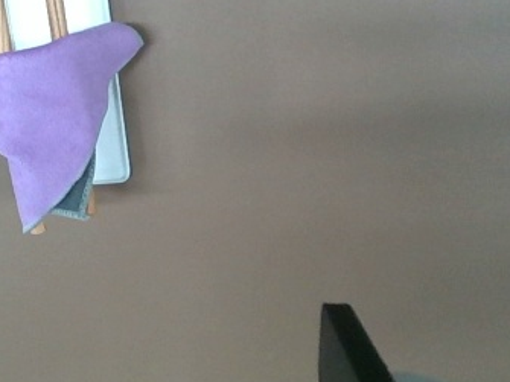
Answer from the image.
remaining fingertip advance to the cloth at (37, 99), in meters? Format: JSON
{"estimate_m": 0.32}
do i go right to grab the cloth at (37, 99)? Format: JSON
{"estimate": false}
Camera frame question: should the TCP go up or down to point at the cloth at (37, 99)? Format: JSON
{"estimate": "up"}
